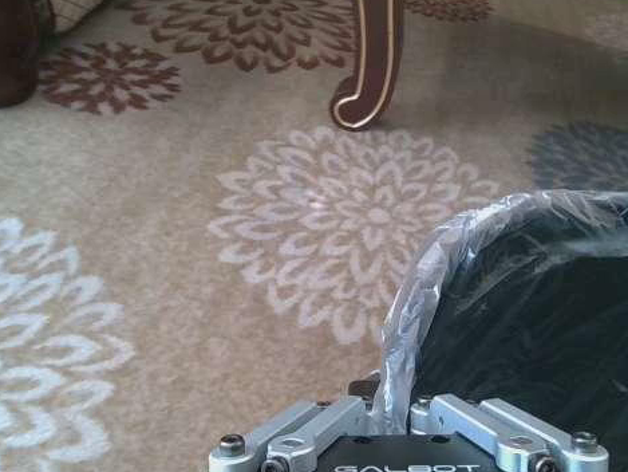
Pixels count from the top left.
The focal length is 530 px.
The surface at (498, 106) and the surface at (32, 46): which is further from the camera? It would be the surface at (498, 106).
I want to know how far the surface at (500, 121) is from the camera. That's 96 centimetres.
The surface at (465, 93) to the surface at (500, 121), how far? Approximately 10 centimetres.
